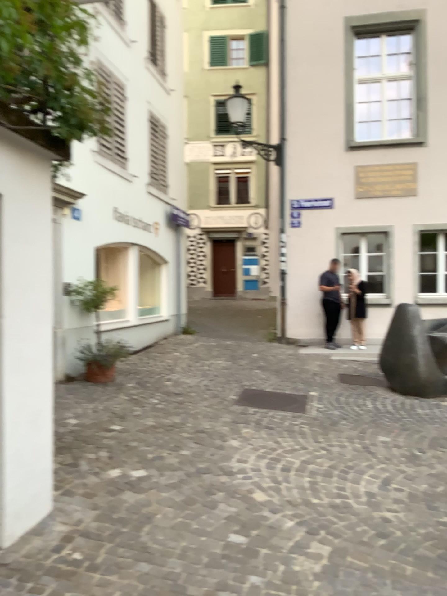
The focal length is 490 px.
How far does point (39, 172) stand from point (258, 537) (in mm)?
2410

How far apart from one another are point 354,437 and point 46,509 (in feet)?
9.72

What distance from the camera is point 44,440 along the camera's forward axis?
2.83 m

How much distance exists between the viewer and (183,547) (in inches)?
104

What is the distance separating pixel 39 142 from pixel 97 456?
233 centimetres

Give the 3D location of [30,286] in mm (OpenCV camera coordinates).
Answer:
(-1066, -54, 2705)

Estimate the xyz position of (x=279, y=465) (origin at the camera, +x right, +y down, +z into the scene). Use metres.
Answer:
(0.44, 1.34, 3.91)

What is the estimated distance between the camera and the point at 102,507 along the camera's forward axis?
3.00 meters

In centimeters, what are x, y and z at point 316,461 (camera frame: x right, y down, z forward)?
(76, 137, 409)

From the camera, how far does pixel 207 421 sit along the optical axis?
4.84 metres

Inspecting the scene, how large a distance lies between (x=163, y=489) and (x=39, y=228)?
187cm

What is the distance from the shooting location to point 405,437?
16.0 ft

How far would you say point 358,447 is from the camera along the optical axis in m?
4.50

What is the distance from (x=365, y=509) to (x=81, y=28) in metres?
3.43

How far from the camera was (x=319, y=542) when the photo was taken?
9.28 feet

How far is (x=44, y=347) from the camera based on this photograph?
9.20ft

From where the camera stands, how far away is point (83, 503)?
3037 mm
